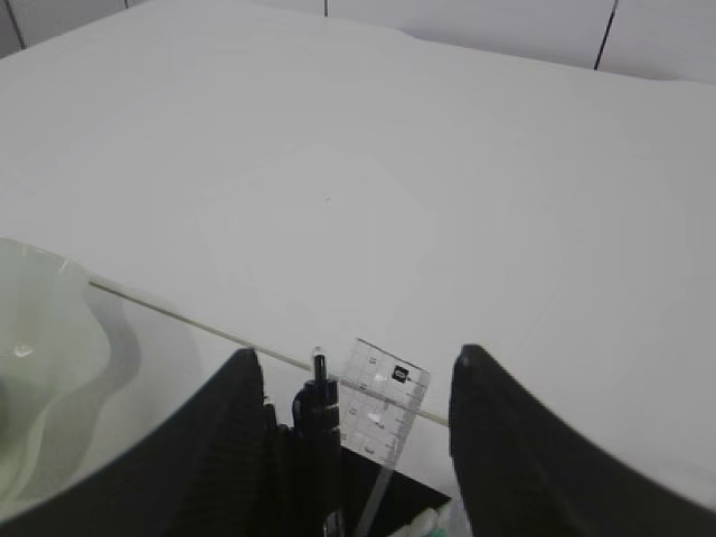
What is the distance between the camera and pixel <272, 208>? approx. 47.7 centimetres
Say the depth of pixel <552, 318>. approx. 38.3 centimetres
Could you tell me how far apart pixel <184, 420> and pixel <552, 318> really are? approx. 33.8 centimetres
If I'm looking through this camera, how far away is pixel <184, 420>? approx. 8.7 centimetres
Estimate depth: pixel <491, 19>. approx. 74.6 centimetres
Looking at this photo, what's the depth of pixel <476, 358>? approx. 10.8 centimetres
